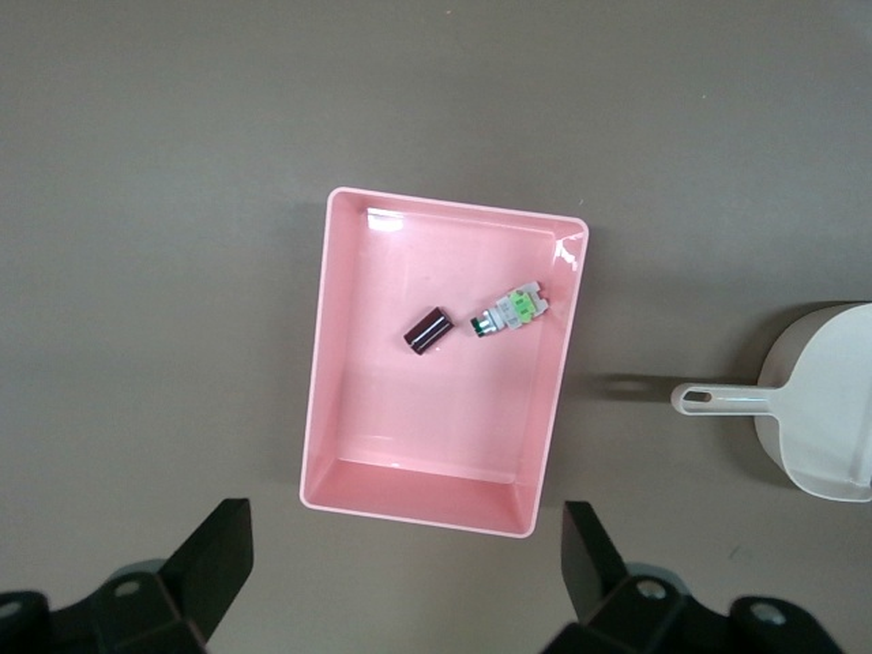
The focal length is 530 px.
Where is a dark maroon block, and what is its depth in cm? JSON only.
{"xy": [429, 331], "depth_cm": 57.8}
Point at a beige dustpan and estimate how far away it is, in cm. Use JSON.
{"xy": [824, 410], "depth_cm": 56.1}
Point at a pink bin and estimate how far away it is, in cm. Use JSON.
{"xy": [316, 354], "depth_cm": 51.0}
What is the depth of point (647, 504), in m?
0.635
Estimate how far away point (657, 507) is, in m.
0.635
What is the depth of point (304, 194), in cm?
58.4
